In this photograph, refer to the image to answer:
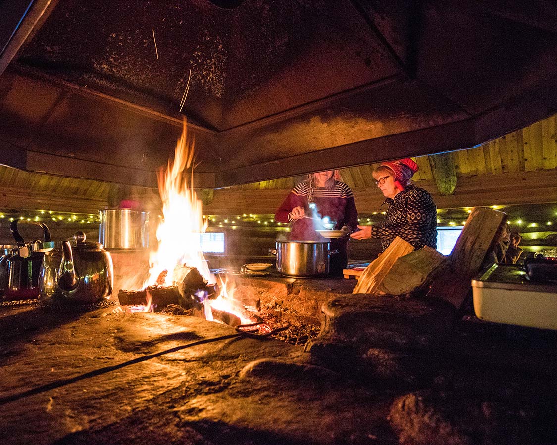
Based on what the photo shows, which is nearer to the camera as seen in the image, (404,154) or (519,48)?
(519,48)

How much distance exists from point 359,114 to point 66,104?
2.40 meters

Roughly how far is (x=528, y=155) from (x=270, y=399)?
7222 millimetres

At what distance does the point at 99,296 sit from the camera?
7.97 ft

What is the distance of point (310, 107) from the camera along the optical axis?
2482 mm

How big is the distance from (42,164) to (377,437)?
10.9 feet

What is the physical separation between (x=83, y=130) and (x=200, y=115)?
1.06 m

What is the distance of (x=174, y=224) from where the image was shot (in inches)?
148

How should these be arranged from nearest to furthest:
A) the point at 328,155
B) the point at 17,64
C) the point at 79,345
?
the point at 79,345 → the point at 17,64 → the point at 328,155

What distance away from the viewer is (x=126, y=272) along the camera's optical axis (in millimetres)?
3699

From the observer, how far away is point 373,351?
1.33 m

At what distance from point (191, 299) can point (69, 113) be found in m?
1.91

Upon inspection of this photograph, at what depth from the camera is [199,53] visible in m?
2.20

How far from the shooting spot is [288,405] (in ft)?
3.40

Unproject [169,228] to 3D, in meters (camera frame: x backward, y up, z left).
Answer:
(-3.78, -0.08, 1.39)

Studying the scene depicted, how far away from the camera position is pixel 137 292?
257 cm

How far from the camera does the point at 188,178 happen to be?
11.9 feet

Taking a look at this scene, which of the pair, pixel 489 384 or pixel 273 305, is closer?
pixel 489 384

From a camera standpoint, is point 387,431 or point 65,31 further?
point 65,31

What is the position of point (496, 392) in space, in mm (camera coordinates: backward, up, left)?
(-1024, -592, -756)

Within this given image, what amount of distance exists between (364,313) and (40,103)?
280cm

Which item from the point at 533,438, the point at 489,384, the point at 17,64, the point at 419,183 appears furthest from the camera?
the point at 419,183

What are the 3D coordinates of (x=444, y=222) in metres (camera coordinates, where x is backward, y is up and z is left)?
(-7.31, 0.01, -4.12)
